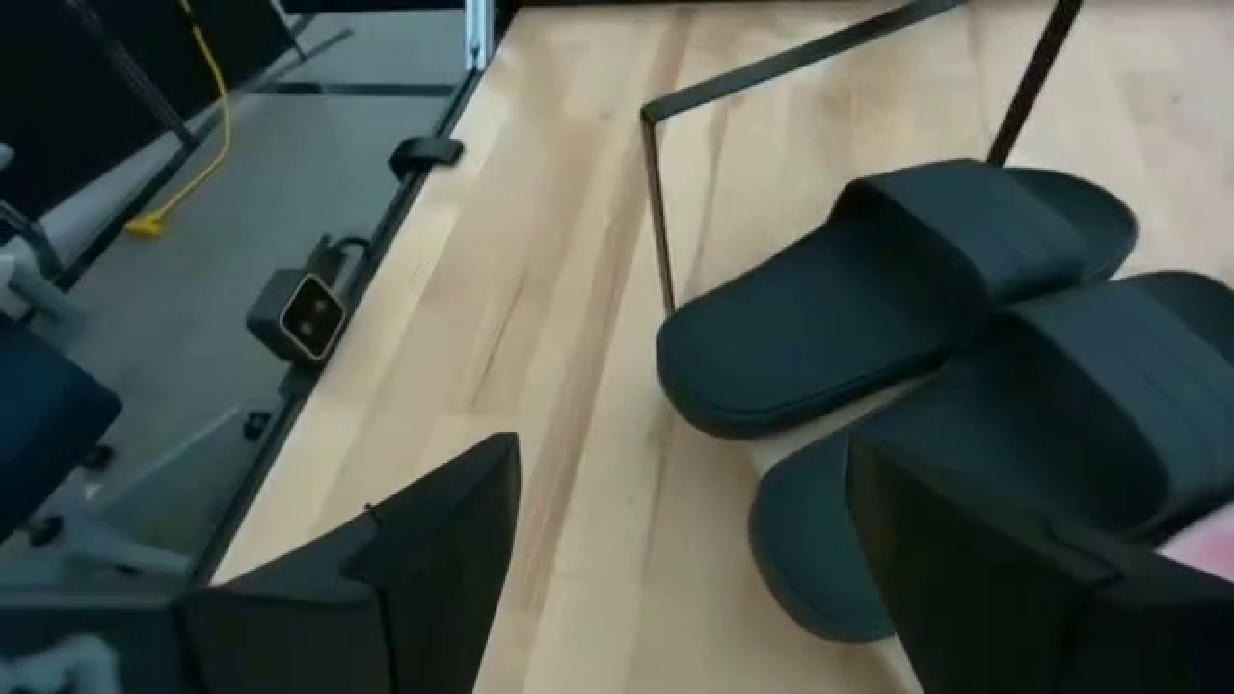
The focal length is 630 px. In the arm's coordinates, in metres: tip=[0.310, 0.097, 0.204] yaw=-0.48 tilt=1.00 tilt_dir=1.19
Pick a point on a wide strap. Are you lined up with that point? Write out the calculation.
Wide strap: at (966, 201)
Spot straight below the gripper: (717, 668)
Error right in the picture ≈ 0.126 m
Error up in the picture ≈ 0.165 m
Picture right, in the arm's axes = (cos(yaw), sin(yaw)) = (cos(-0.48), sin(-0.48)) = (0.887, -0.462)
Picture up, in the arm's axes = (-sin(yaw), cos(yaw)) = (0.462, 0.887)
Move = error right × picture right + error up × picture up = 0.126 × (0.887, -0.462) + 0.165 × (0.462, 0.887) = (0.188, 0.088) m
New position = tip + move = (0.310, 0.097) + (0.188, 0.088) = (0.498, 0.185) m
Length of the move = √(0.188² + 0.088²) = 0.208 m
Lined up (within 0.02 m)? 0.208 ≥ 0.02, so no
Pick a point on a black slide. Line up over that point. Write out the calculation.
Black slide: at (953, 238)
Spot straight below the gripper: (717, 668)
Error right in the picture ≈ 0.114 m
Error up in the picture ≈ 0.141 m
Picture right, in the arm's axes = (cos(yaw), sin(yaw)) = (cos(-0.48), sin(-0.48)) = (0.887, -0.462)
Picture up, in the arm's axes = (-sin(yaw), cos(yaw)) = (0.462, 0.887)
Move = error right × picture right + error up × picture up = 0.114 × (0.887, -0.462) + 0.141 × (0.462, 0.887) = (0.166, 0.072) m
New position = tip + move = (0.310, 0.097) + (0.166, 0.072) = (0.476, 0.169) m
Length of the move = √(0.166² + 0.072²) = 0.181 m
Lined up to begin with (within 0.02 m)? 0.181 ≥ 0.02, so no
